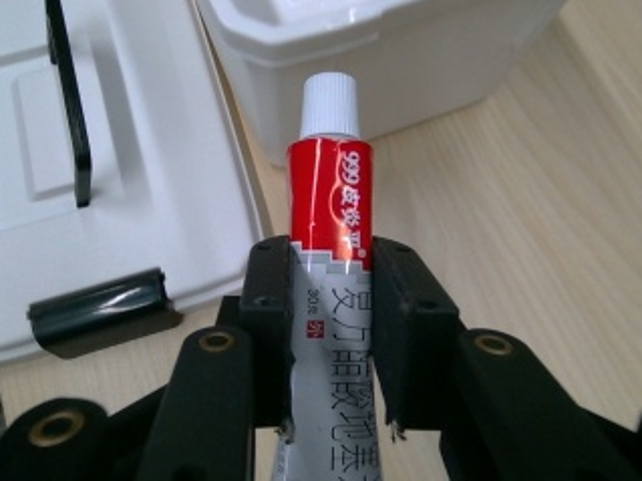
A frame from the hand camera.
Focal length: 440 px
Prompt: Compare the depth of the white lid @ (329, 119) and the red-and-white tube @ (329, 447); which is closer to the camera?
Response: It looks like the red-and-white tube is nearer.

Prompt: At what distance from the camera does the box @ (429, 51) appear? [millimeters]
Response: About 194 mm from the camera.

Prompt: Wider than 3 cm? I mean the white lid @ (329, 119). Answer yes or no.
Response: no

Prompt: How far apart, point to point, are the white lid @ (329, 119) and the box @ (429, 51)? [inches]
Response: Looks like 5 in.

